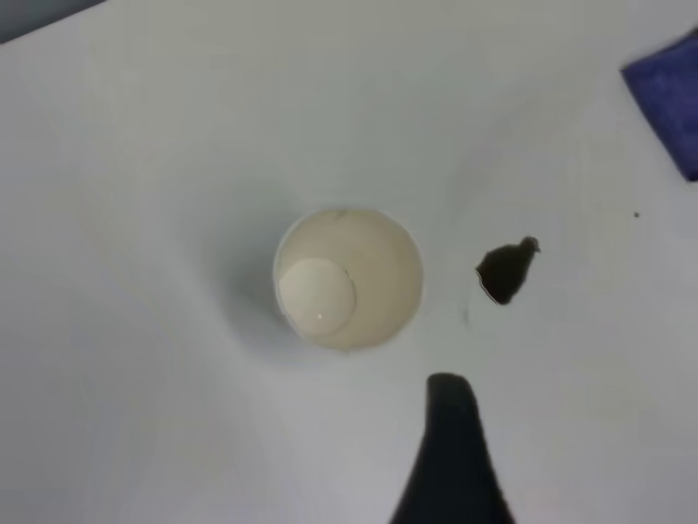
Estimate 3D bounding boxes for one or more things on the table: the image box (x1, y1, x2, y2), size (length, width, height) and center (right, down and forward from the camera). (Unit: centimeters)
white cup: [274, 210, 423, 349], [11.1, 9.9, 6.0], [0.3, 0.3, 47.7] cm

